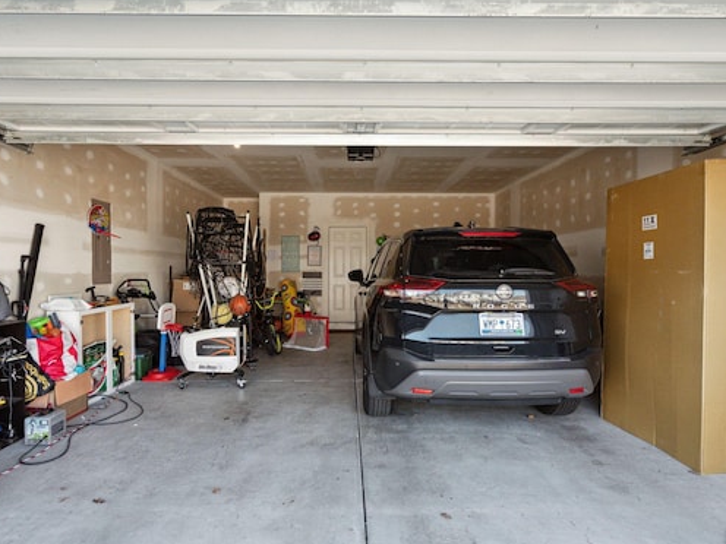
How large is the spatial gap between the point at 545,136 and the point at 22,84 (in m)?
3.69

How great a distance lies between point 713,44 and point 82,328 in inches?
199

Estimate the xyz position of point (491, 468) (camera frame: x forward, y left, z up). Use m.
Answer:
(2.53, -0.79, -1.22)

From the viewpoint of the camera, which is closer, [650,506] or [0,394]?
[650,506]

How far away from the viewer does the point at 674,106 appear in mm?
2789

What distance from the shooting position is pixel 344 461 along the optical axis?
2592mm

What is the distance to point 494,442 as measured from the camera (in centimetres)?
293

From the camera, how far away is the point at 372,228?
8492 mm

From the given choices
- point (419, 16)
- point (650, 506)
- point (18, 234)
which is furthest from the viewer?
point (18, 234)

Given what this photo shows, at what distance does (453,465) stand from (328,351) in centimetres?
388

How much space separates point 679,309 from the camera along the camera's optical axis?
2720 millimetres

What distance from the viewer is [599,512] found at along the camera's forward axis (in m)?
2.07

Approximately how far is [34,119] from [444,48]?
110 inches

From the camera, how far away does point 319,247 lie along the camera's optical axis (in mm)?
8502

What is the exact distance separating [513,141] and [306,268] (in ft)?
18.6

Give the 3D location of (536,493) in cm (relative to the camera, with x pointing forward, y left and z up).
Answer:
(225, -95, -122)

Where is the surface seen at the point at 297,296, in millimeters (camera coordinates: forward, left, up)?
(7230, 1154, -434)

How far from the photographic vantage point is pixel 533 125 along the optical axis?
127 inches

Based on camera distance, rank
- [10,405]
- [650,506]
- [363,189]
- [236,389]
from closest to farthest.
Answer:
1. [650,506]
2. [10,405]
3. [236,389]
4. [363,189]

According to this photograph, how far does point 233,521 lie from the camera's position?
76.4 inches

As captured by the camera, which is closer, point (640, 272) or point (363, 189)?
point (640, 272)

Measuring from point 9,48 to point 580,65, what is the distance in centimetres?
287
